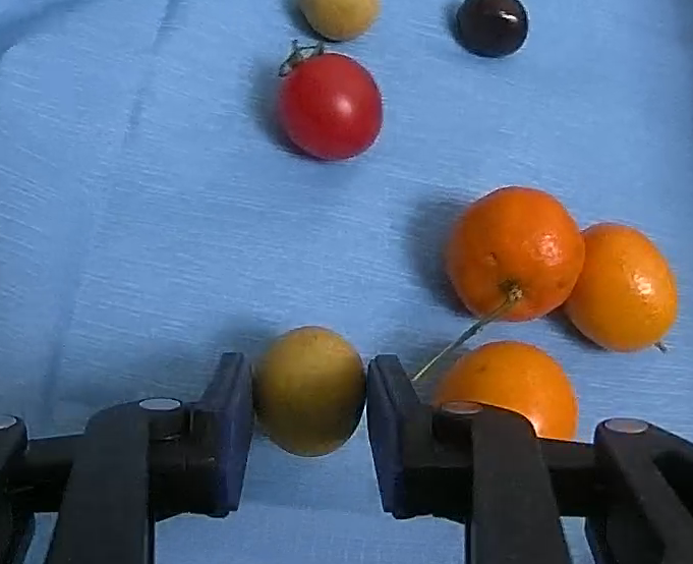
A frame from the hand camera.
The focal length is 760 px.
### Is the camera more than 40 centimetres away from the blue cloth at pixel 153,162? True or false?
False.

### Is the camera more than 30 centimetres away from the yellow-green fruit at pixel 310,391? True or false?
False.

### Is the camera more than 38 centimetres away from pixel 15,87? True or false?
False.

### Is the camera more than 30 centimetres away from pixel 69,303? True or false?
False.

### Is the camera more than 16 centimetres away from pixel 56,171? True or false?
True.

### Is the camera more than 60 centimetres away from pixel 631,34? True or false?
False.

